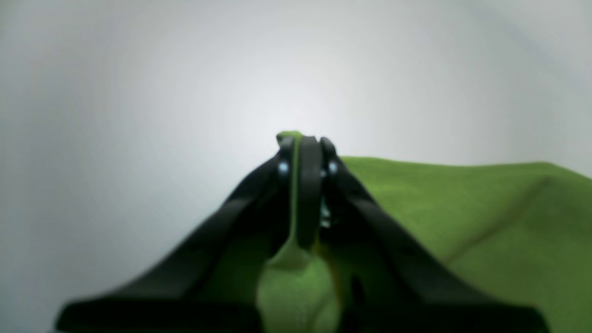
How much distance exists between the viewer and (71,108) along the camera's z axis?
0.508 feet

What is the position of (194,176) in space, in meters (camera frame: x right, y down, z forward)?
(-0.065, 0.004, 0.154)

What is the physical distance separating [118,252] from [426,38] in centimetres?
24.1

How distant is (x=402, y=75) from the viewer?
17.0 centimetres

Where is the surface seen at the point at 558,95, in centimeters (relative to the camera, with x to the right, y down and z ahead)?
(17.8, -5.1, 17.1)

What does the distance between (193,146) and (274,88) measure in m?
0.064

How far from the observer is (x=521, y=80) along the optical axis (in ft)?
0.565

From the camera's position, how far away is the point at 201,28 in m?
0.167

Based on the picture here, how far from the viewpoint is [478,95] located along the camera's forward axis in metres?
0.169

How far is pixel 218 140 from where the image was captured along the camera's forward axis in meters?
0.158

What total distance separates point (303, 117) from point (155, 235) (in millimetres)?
115

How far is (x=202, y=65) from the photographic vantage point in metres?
0.163

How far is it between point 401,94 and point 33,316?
25.9cm

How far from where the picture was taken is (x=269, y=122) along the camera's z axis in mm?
161

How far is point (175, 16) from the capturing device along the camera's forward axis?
166 millimetres

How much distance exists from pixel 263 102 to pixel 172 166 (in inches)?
2.73

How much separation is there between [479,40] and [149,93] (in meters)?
0.227

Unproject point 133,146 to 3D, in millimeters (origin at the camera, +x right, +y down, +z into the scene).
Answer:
(-103, -14, 154)
